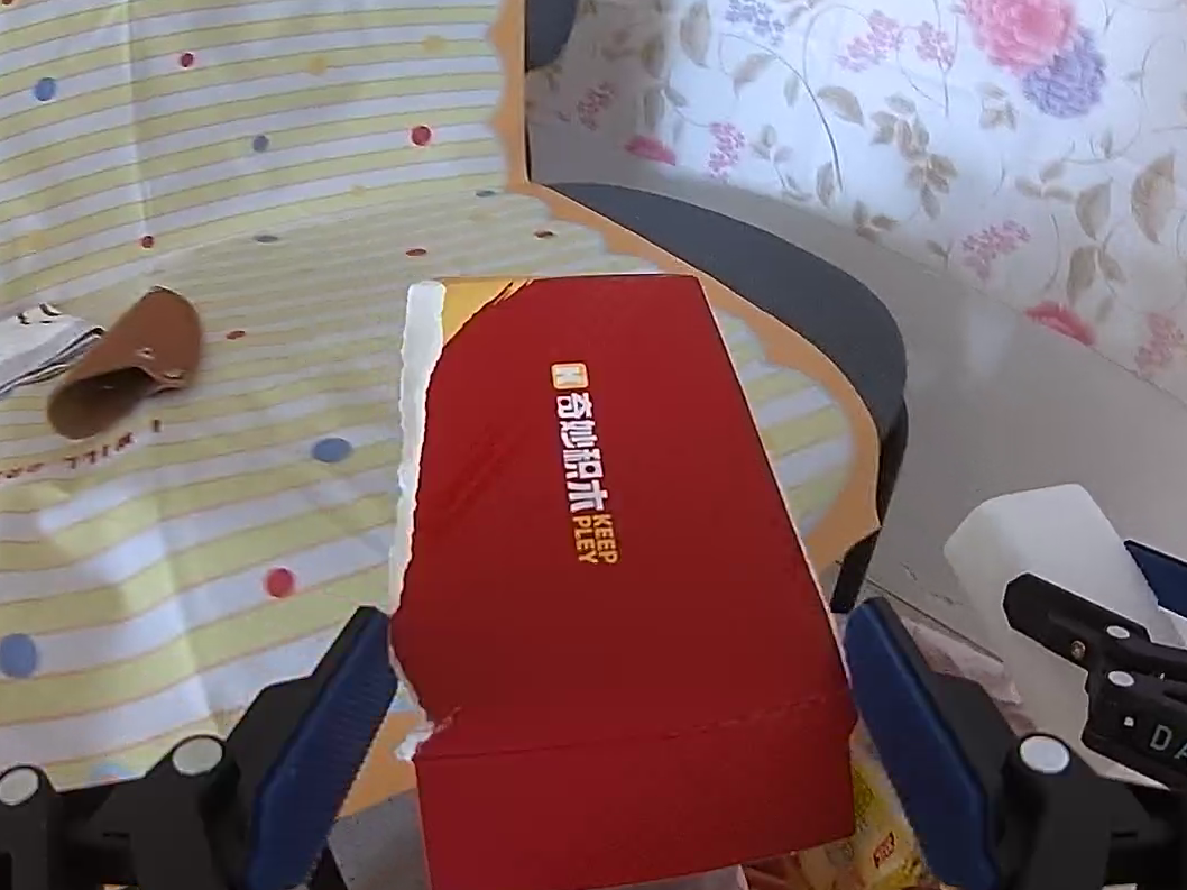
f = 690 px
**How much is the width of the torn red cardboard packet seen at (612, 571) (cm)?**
Somewhere near 7.5 centimetres.

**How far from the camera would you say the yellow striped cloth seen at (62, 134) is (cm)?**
I'd estimate 28.5 centimetres.

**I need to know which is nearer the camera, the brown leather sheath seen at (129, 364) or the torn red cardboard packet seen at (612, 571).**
The torn red cardboard packet, it seems.

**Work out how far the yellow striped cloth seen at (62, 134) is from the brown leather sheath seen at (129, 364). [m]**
My estimate is 0.224 metres.

